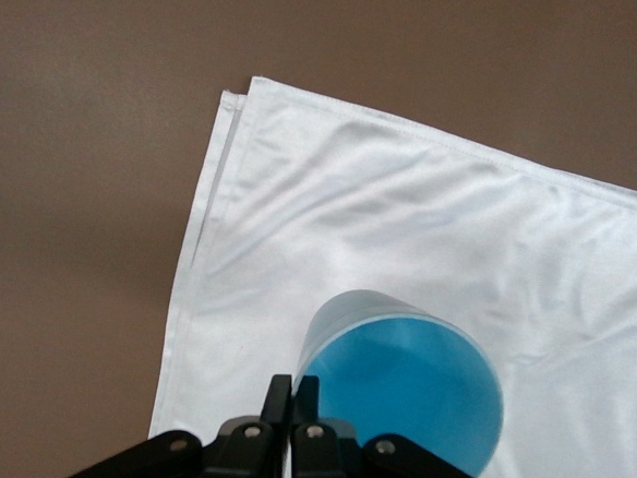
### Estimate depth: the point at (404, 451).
Approx. 10.6 cm.

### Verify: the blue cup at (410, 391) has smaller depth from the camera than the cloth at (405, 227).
Yep.

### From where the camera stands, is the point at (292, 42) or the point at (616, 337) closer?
The point at (292, 42).

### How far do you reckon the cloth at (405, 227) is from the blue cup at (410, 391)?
Approx. 14.2 cm.

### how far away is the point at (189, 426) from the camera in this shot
Approx. 33.5 cm.

